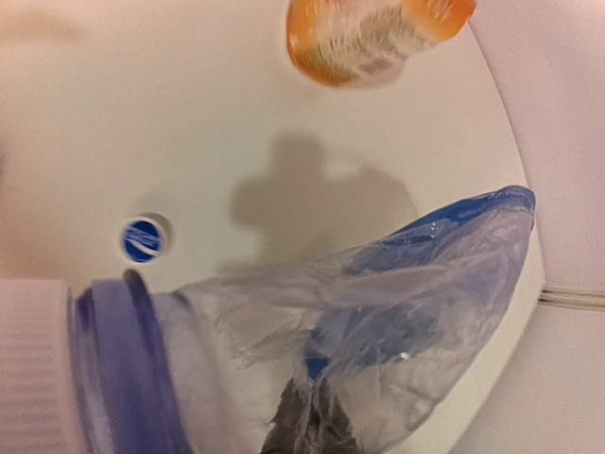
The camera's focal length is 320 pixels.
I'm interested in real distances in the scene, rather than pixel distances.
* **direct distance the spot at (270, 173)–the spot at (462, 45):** 38.8 cm
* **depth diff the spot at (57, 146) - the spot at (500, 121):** -28.5 cm
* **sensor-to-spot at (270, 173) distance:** 23.2 cm
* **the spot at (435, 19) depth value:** 14.6 cm
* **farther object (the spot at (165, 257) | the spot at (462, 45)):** the spot at (462, 45)
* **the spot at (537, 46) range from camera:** 35.2 cm
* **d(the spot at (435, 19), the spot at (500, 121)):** 38.6 cm
